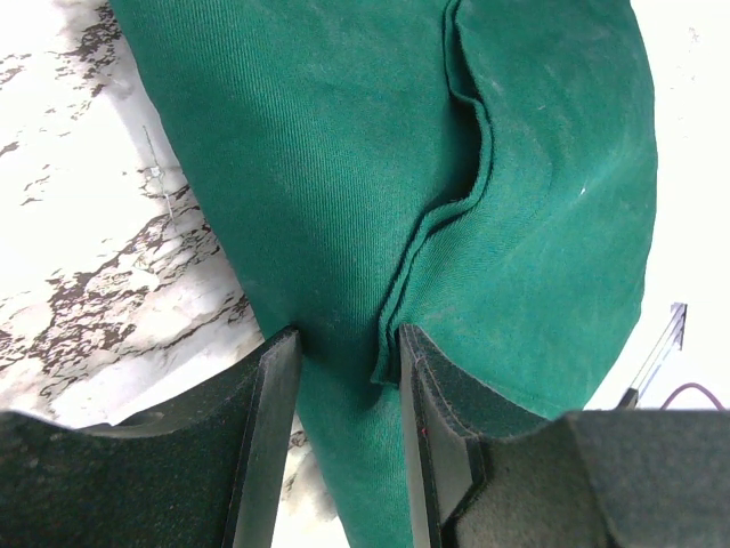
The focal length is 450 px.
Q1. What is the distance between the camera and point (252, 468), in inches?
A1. 3.3 in

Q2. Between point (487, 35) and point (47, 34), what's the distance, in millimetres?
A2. 144 mm

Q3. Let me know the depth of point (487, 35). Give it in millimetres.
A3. 172 mm

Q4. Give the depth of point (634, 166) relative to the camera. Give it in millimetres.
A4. 242 mm

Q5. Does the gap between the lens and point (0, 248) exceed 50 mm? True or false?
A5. true

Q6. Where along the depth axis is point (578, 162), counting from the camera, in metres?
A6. 0.176 m

